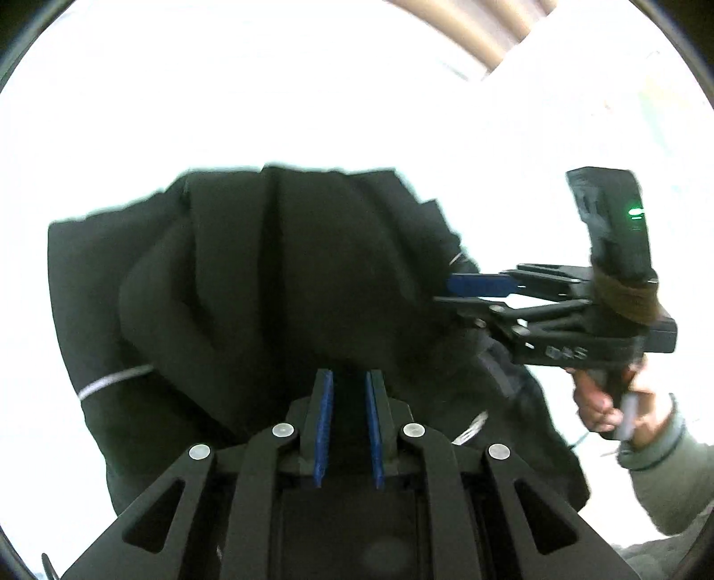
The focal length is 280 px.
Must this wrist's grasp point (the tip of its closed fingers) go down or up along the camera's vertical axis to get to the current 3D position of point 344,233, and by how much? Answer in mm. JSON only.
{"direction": "up", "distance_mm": 78}

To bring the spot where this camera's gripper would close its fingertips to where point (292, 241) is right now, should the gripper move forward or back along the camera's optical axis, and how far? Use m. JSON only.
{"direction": "forward", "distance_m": 0.035}

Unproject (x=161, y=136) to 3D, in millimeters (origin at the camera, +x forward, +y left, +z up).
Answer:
(259, 265, 230)

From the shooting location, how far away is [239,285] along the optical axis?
6.00 inches

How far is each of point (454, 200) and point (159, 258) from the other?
1.780 ft

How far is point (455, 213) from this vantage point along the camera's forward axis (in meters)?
0.51

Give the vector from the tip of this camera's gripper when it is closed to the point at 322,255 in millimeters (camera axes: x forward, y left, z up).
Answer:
(35, 18, 63)

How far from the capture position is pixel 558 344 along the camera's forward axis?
10.7cm

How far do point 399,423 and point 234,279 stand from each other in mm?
122

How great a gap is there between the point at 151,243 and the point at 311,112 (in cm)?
40.9

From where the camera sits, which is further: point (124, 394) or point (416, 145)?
point (416, 145)

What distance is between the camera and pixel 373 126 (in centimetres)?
48.2

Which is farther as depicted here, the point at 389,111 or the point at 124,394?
the point at 389,111

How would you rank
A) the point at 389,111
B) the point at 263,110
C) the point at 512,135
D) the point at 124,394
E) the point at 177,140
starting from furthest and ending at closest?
the point at 512,135 > the point at 389,111 > the point at 263,110 > the point at 177,140 > the point at 124,394

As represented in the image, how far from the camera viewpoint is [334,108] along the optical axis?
44.3cm

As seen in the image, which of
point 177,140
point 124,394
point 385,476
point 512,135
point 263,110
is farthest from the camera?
point 512,135

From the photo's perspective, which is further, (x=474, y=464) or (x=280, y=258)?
(x=280, y=258)

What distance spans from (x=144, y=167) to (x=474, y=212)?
60.2cm

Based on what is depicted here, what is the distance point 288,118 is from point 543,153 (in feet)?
2.86

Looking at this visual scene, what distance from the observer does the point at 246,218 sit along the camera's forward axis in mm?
165

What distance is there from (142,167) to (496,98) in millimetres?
1108

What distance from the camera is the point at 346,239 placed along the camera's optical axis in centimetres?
17.0

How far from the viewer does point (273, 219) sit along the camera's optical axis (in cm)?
16.8

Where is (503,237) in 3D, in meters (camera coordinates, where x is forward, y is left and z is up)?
(0.547, -0.341, 0.149)

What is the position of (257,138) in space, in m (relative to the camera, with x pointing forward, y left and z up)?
(0.349, 0.146, 0.251)

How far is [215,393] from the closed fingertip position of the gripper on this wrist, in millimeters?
76

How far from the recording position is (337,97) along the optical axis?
451 millimetres
